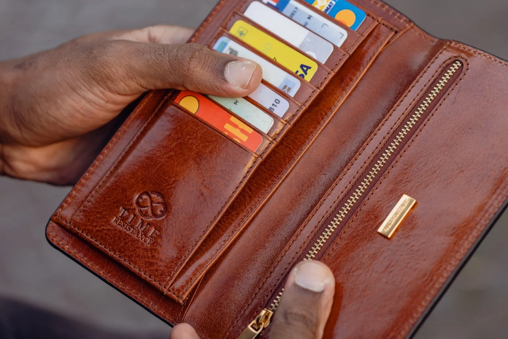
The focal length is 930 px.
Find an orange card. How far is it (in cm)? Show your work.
Location: (219, 119)
Edge pixels: (178, 93), (260, 144)
Apparent size = √((260 - 178)² + (144 - 93)²) = 97 px
Physical size ≈ 4.7 cm
Distance = focal length · physical size / apparent size = 930 · 4.7 / 97 = 45.1 cm
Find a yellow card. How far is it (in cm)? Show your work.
Location: (274, 49)
Edge pixels: (233, 24), (314, 73)
Apparent size = √((314 - 233)² + (73 - 24)²) = 95 px
Physical size ≈ 4.6 cm
Distance = focal length · physical size / apparent size = 930 · 4.6 / 95 = 45.0 cm
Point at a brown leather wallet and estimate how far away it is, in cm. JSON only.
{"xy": [315, 186], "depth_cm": 45.0}
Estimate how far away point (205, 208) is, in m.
0.441
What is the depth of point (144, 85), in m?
0.485
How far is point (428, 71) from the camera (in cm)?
45.1
